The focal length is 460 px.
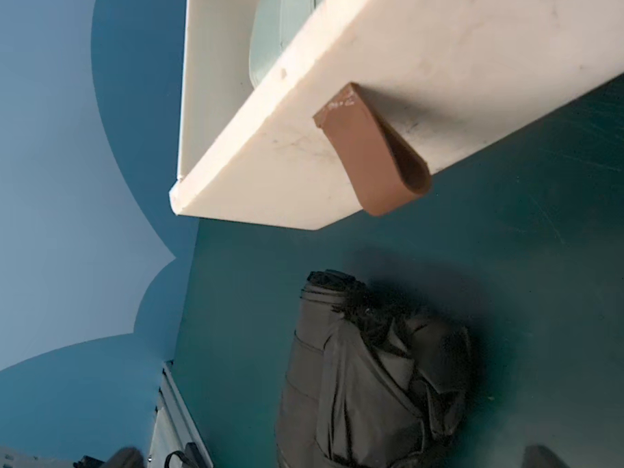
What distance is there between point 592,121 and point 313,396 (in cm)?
19.8

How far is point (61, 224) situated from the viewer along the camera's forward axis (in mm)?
701

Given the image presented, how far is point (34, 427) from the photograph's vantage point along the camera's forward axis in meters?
0.715

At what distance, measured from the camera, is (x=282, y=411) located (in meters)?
0.300

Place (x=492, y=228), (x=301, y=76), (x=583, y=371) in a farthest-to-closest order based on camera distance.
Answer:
(x=492, y=228), (x=583, y=371), (x=301, y=76)

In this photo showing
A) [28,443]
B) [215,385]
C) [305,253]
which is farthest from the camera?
[28,443]

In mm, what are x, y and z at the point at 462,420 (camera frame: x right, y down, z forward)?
(76, 87, 233)

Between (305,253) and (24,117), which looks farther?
(24,117)

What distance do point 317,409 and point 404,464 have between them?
5.4 centimetres

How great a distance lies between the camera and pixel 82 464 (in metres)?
0.469

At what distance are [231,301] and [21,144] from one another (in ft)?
1.290

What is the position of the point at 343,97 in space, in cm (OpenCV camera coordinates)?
(0.9, -3.7, 13.3)

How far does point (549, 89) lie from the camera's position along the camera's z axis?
143mm

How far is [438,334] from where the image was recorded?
0.669 feet

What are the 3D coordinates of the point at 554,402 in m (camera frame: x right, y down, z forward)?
(0.103, 0.066, 0.194)

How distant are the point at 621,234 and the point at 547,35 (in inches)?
3.88

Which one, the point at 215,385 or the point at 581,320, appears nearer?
the point at 581,320

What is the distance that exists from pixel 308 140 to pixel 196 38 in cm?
12.5

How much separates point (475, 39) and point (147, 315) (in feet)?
2.460

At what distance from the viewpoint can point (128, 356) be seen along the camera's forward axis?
2.525 ft

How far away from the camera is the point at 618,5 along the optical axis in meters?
0.109

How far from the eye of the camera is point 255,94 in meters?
0.155

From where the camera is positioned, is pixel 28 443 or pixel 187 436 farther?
pixel 28 443
